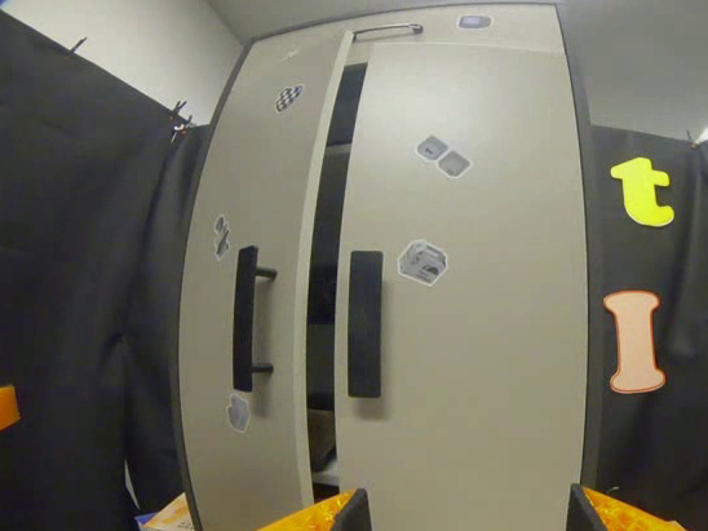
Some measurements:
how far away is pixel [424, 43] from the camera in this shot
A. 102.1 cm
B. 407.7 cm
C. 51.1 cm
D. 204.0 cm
C.
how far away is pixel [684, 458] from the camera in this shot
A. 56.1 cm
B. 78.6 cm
B.
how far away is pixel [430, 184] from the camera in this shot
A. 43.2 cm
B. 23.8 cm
A.
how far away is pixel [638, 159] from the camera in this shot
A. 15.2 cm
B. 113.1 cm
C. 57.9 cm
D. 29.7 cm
B.
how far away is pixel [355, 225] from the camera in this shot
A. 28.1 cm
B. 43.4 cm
B.
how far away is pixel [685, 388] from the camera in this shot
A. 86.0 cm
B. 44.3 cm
A.
